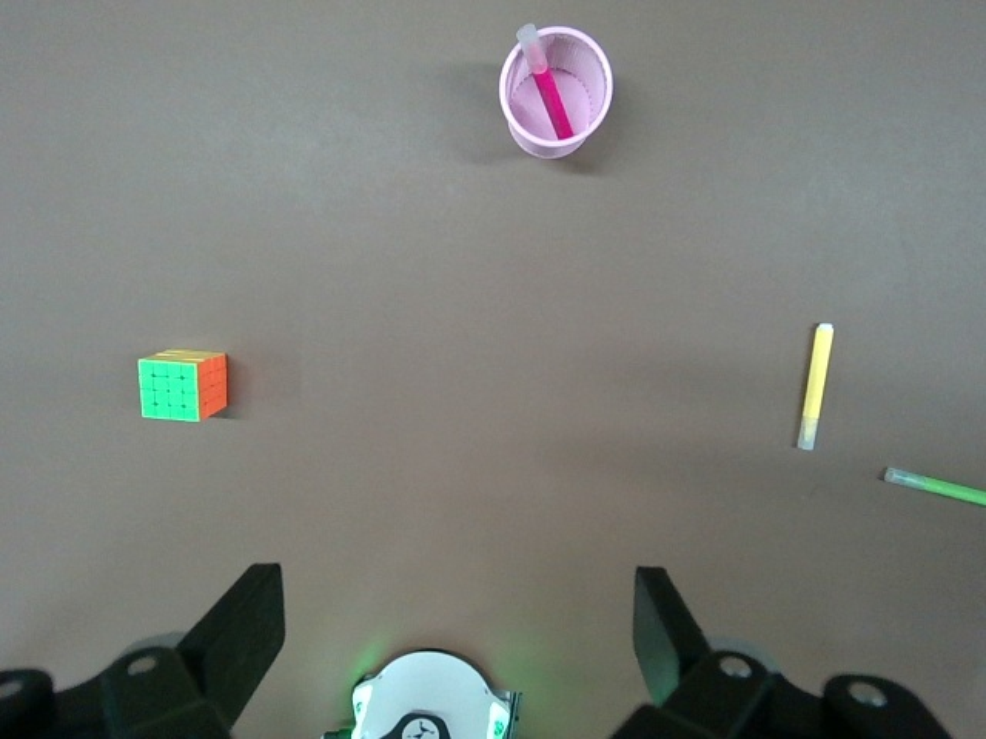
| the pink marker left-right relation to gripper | right |
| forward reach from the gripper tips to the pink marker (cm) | 31.2 |
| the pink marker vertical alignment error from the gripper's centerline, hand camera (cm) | up: 29.3 |
